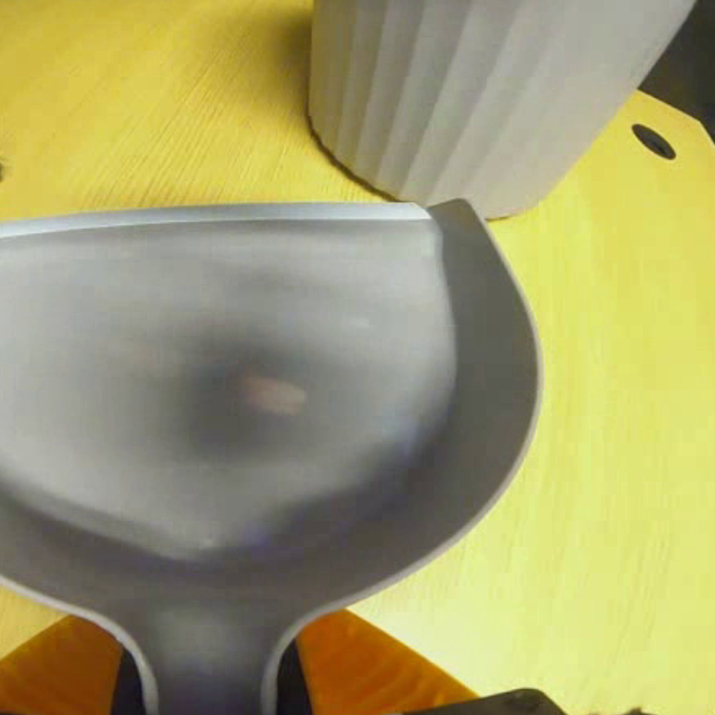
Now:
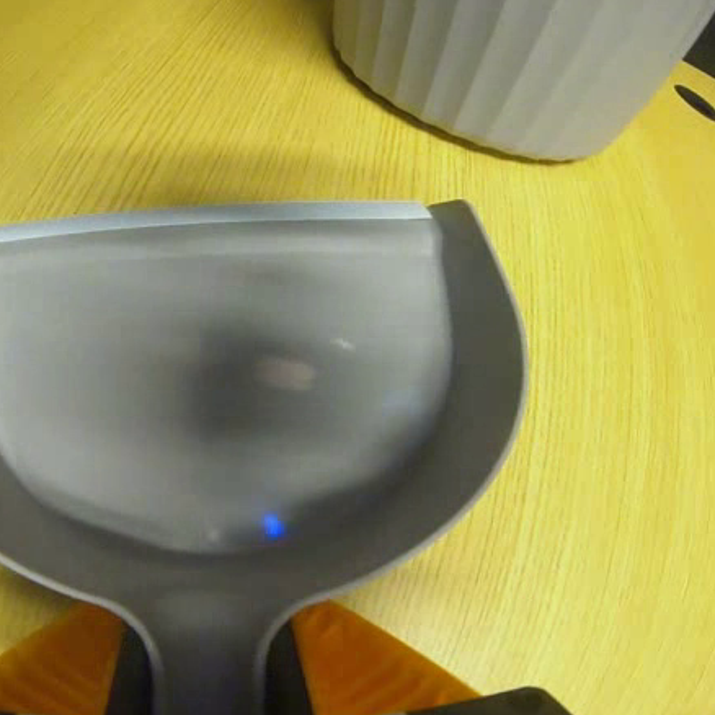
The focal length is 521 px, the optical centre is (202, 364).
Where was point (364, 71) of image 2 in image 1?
[330, 141]
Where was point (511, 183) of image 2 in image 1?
hidden
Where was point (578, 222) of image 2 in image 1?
hidden
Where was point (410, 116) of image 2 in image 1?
[366, 184]
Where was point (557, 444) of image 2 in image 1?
hidden
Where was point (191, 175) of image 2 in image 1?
hidden
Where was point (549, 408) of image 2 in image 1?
hidden
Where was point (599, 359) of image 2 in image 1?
hidden
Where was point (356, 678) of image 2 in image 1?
on the gripper
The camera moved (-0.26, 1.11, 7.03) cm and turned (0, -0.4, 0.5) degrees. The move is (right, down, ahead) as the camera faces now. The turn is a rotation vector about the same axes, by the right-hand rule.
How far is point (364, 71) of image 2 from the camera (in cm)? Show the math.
In image 1: (330, 141)
Lens distortion: too large to triangulate
Depth ≈ 21.3 cm
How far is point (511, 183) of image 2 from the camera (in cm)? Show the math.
In image 1: hidden, so can't triangulate
Depth ≈ 20.1 cm
